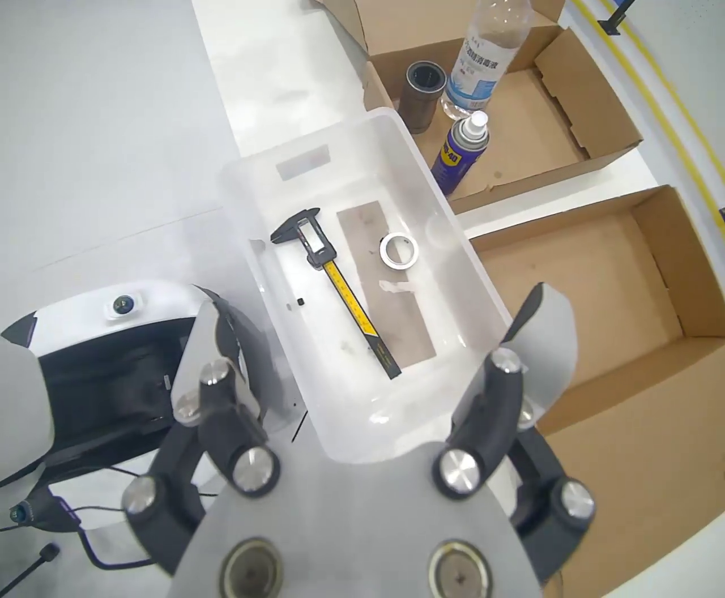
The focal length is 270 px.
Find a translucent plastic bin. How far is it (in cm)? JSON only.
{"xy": [366, 401], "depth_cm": 31.6}
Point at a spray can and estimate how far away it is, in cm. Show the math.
Location: (467, 140)
Endpoints: (446, 139), (475, 162)
Size in the image = √((475 - 446)² + (162 - 139)²) = 37 px
Real size ≈ 4.0 cm
Depth = focal length × real size / size in the image = 270 × 4.0 / 37 = 29.2 cm
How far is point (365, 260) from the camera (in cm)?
34.7
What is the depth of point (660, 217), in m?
0.347
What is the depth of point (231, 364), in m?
0.086
